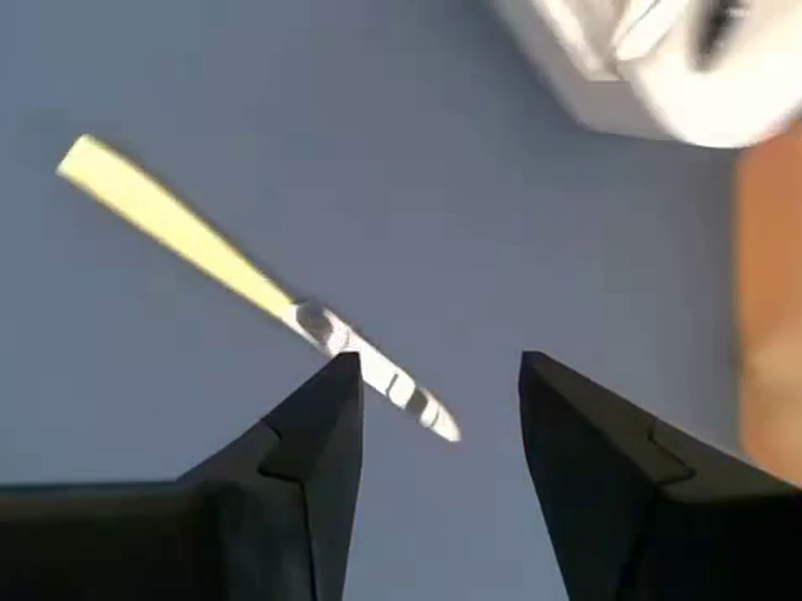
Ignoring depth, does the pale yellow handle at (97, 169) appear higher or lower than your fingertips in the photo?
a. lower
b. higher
b. higher
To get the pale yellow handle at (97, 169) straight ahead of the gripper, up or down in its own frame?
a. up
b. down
a. up
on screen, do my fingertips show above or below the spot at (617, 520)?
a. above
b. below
a. above
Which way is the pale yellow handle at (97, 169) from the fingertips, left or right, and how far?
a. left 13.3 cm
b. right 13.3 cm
a. left 13.3 cm
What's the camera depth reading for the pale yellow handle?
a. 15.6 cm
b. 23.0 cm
b. 23.0 cm
